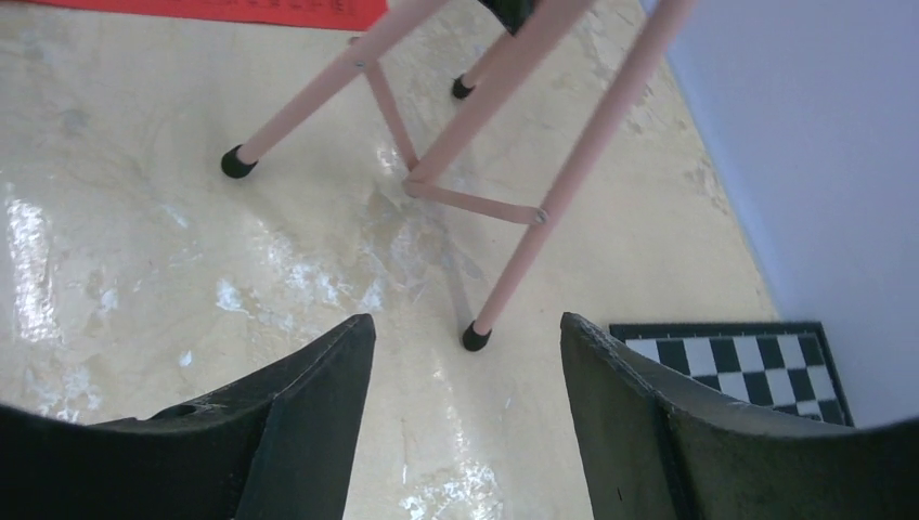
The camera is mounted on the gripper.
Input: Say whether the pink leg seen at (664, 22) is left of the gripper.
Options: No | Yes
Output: No
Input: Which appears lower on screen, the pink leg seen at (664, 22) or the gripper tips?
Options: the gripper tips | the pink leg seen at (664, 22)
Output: the gripper tips
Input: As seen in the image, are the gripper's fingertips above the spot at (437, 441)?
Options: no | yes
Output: yes
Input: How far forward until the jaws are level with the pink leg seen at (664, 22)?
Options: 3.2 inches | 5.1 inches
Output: 5.1 inches
